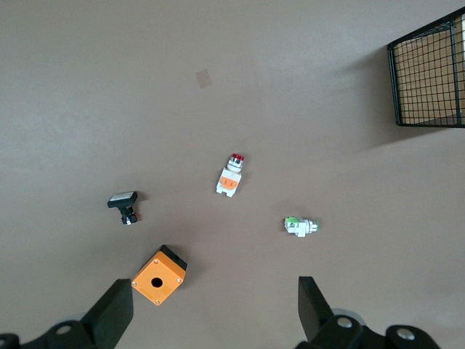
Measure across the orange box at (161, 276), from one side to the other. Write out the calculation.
Real span ≈ 7.5 cm
Edges: (146, 263), (175, 289)
Span in pixels = sqrt((175 - 146)^2 + (289 - 263)^2) = 39 px
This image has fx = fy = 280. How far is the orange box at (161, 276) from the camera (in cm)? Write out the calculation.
Depth = focal length * real span / span in pixels = 280 * 7.5 / 39 = 53.8 cm
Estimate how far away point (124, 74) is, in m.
0.521
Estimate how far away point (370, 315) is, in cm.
64.3
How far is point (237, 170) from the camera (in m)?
0.544
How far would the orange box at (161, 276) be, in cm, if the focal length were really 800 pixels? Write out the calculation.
Depth = focal length * real span / span in pixels = 800 * 7.5 / 39 = 153.8 cm
